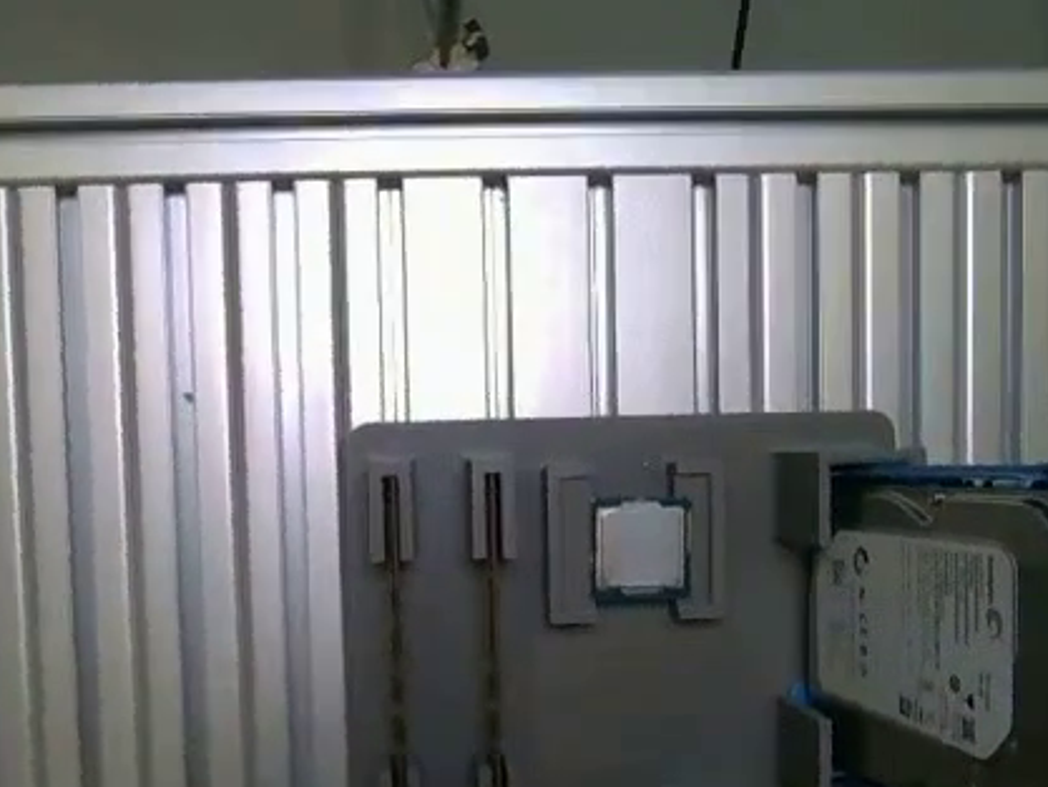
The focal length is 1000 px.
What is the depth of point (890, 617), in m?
0.31
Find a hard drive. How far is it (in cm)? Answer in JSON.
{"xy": [973, 677], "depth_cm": 27.1}
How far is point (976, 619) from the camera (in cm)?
26.8
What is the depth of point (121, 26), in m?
0.80
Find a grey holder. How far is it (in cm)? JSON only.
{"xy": [735, 476], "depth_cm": 37.0}
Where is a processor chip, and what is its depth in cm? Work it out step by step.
Pixel: (632, 554)
Opposite edges: (640, 499), (640, 597)
Span in the image = 597 - 499 = 98 px
Physical span ~ 3.6 cm
Depth = focal length * physical span / span in the image = 1000 * 3.6 / 98 = 36.7 cm
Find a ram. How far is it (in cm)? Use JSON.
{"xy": [493, 642], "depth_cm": 36.6}
